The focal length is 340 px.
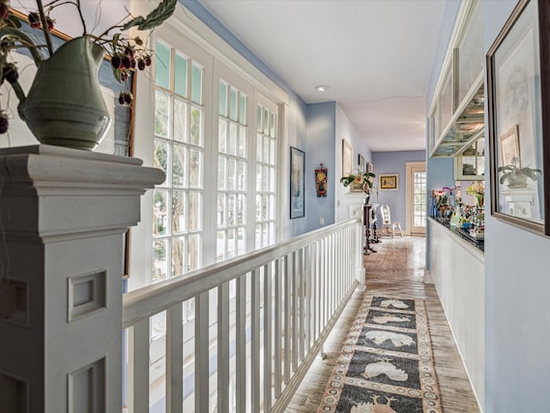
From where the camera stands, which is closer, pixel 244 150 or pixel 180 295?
pixel 180 295

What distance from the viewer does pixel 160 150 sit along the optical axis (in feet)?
7.18

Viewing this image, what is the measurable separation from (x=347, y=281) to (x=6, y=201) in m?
3.13

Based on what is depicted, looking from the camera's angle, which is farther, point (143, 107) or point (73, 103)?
point (143, 107)

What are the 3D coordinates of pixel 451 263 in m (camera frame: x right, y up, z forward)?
(1.34, -0.43, 2.56)

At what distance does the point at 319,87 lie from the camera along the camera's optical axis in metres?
4.13

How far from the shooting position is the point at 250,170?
3322mm

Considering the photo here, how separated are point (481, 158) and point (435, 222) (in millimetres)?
1118

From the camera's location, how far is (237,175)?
3.11 meters

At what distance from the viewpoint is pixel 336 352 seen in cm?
237

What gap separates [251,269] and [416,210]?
9.53 m

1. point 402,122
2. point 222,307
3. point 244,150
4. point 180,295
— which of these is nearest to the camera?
point 180,295

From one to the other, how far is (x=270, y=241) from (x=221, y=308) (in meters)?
2.79

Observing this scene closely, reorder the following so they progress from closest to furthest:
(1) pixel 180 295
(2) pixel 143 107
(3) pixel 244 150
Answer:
(1) pixel 180 295, (2) pixel 143 107, (3) pixel 244 150

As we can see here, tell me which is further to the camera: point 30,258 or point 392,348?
point 392,348

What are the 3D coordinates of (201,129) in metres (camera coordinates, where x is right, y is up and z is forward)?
(-0.55, 0.58, 2.58)

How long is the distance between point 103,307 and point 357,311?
9.67 feet

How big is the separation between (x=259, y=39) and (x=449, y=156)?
2.69m

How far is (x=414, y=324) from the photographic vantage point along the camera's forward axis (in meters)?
2.82

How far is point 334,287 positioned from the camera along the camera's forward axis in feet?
9.07

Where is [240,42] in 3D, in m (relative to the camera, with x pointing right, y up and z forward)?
(-0.30, 1.44, 3.00)

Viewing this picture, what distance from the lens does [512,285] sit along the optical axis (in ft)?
3.45

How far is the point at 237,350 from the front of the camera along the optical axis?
1.14 meters
